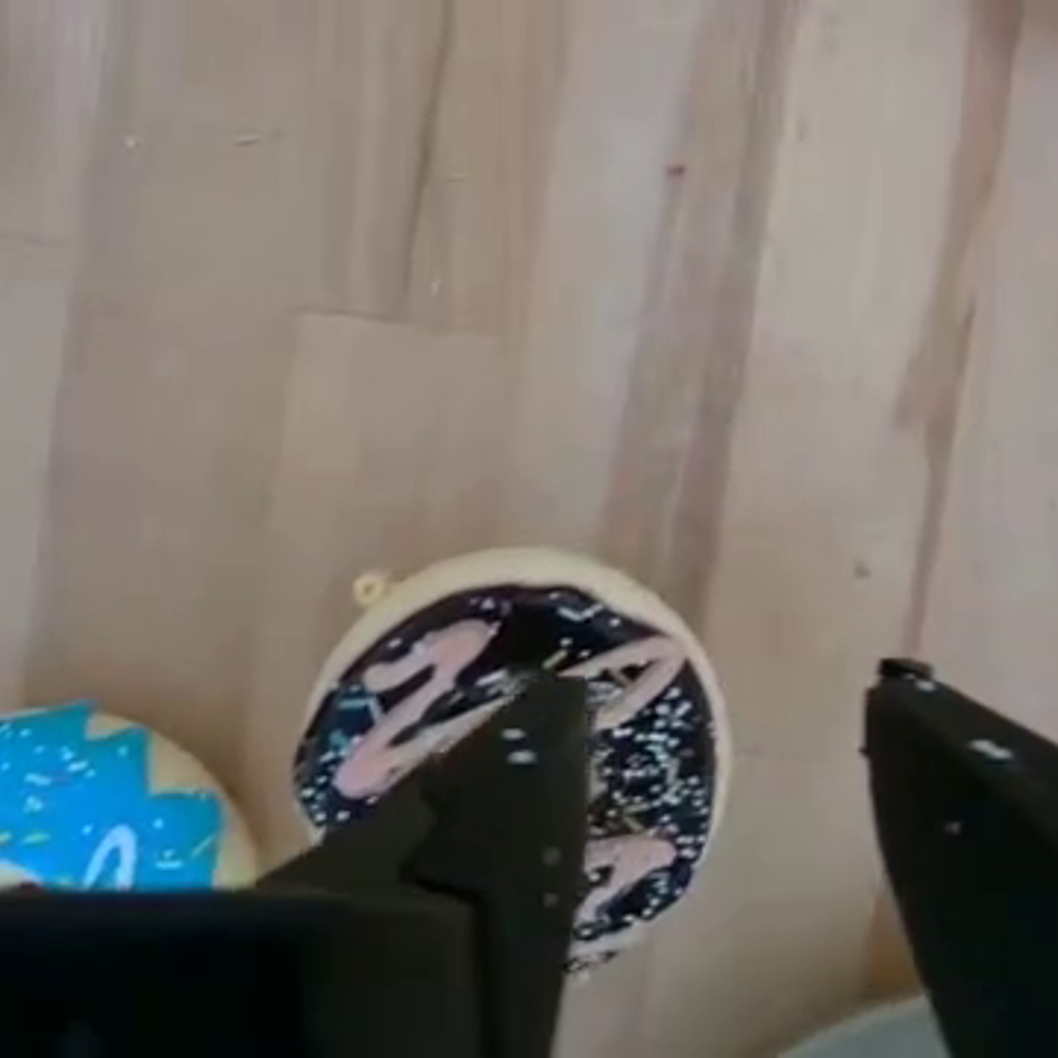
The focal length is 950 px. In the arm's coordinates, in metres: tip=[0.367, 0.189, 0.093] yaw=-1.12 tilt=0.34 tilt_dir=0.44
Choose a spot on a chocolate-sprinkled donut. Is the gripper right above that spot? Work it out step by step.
Chocolate-sprinkled donut: at (653, 771)
Going straight down, the gripper lands at: (691, 624)
Gap right in the picture ≈ -0.007 m
Gap up in the picture ≈ -0.026 m
Picture right, in the arm's axes = (cos(yaw), sin(yaw)) = (cos(-1.12), sin(-1.12)) = (0.436, -0.900)
Picture up, in the arm's axes = (-sin(yaw), cos(yaw)) = (0.900, 0.436)
Move = gap right × picture right + gap up × picture up = -0.007 × (0.436, -0.900) + (-0.026) × (0.900, 0.436) = (-0.026, -0.005) m
Target = tip + move = (0.367, 0.189) + (-0.026, -0.005) = (0.341, 0.184) m
Length of the move = √((-0.026)² + (-0.005)²) = 0.026 m
Lined up (within 0.02 m)? 0.026 ≥ 0.02, so no
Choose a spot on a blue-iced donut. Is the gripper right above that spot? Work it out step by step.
Blue-iced donut: at (30, 809)
Going straight down, the gripper lands at: (691, 624)
Gap right in the picture ≈ -0.119 m
Gap up in the picture ≈ -0.032 m
Picture right, in the arm's axes = (cos(yaw), sin(yaw)) = (cos(-1.12), sin(-1.12)) = (0.436, -0.900)
Picture up, in the arm's axes = (-sin(yaw), cos(yaw)) = (0.900, 0.436)
Move = gap right × picture right + gap up × picture up = -0.119 × (0.436, -0.900) + (-0.032) × (0.900, 0.436) = (-0.081, 0.093) m
Target = tip + move = (0.367, 0.189) + (-0.081, 0.093) = (0.286, 0.282) m
Length of the move = √((-0.081)² + 0.093²) = 0.123 m
Lined up (within 0.02 m)? 0.123 ≥ 0.02, so no
